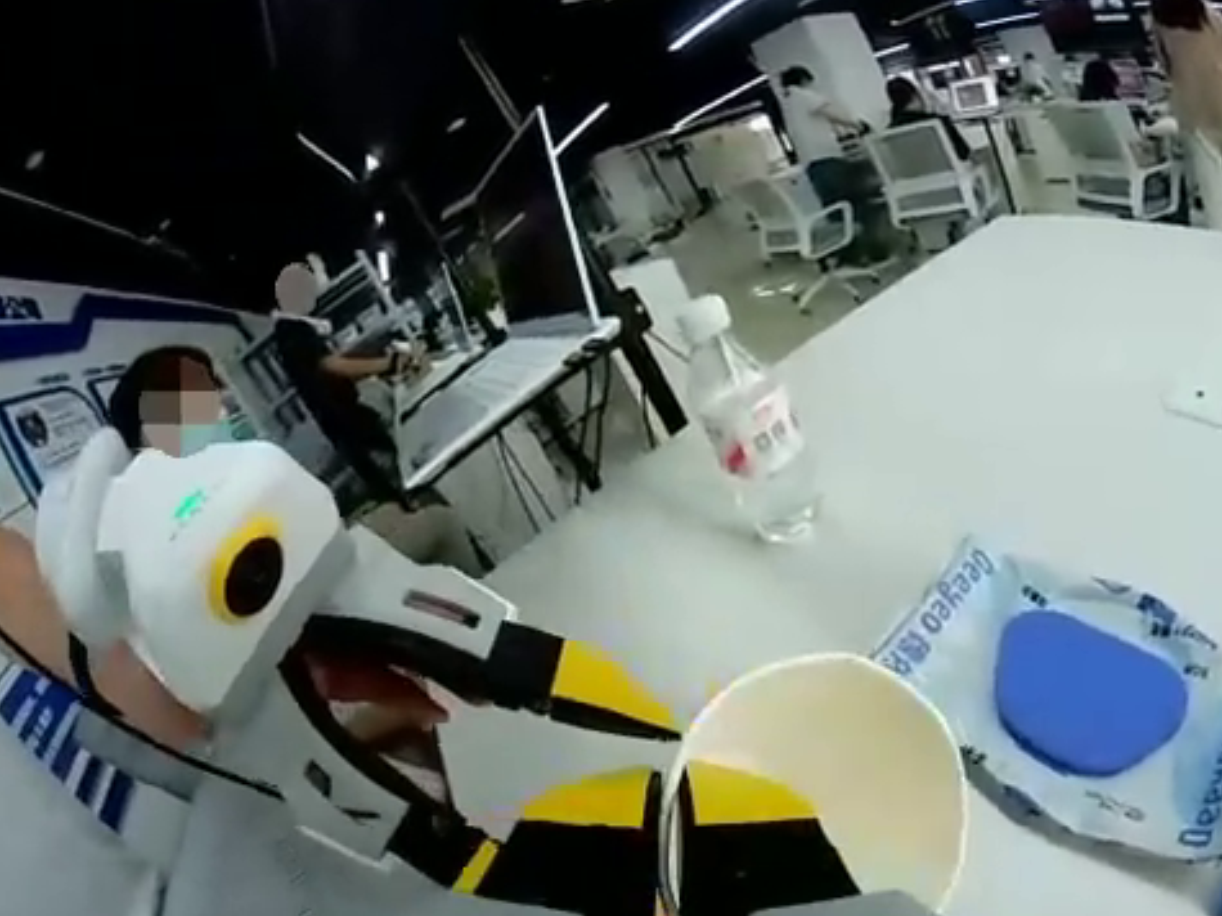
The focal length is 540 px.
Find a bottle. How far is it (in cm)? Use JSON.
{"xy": [744, 410], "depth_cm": 31.7}
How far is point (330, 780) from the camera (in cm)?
12.2
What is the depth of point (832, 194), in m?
2.670
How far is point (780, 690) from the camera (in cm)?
11.2
